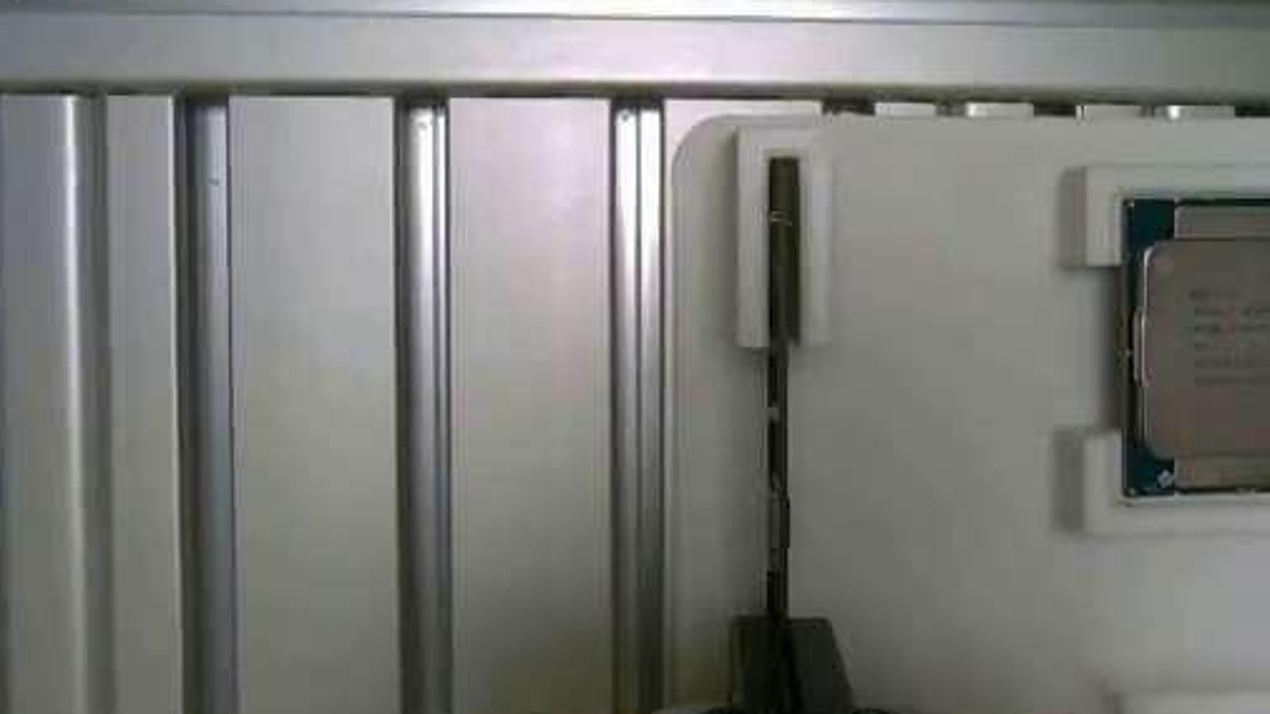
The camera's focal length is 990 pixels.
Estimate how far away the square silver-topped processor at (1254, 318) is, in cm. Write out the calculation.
True size ≈ 3.7 cm
Opposite edges: (1254, 237), (1254, 456)
Apparent size = 456 - 237 = 219 px
Distance from the camera = focal length × true size / apparent size = 990 × 3.7 / 219 = 16.7 cm
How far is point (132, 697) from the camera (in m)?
0.175
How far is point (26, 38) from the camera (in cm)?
17.1
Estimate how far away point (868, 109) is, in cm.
18.3
